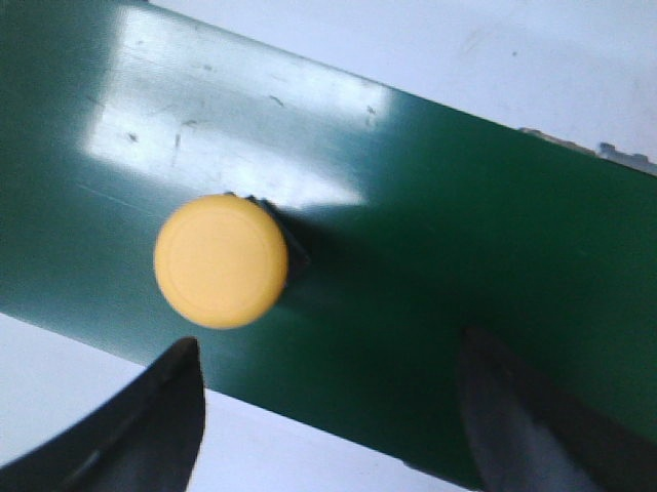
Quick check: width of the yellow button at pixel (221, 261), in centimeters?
3.9 cm
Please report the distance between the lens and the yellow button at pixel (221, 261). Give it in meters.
0.142 m
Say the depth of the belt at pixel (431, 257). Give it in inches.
8.4 in
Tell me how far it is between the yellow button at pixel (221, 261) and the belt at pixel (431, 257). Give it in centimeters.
10.4 cm
